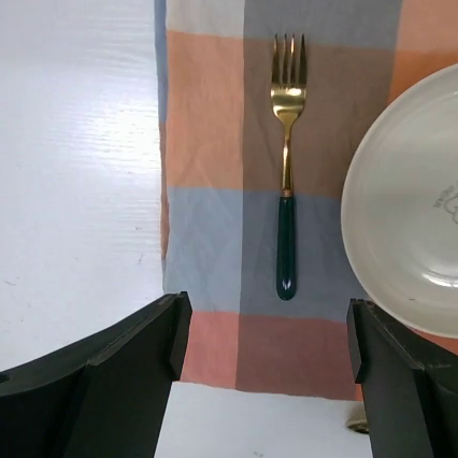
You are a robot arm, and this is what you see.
Is the fork at (285, 171) less than 0.3 meters from where the fingers end?
A: Yes
B: No
A
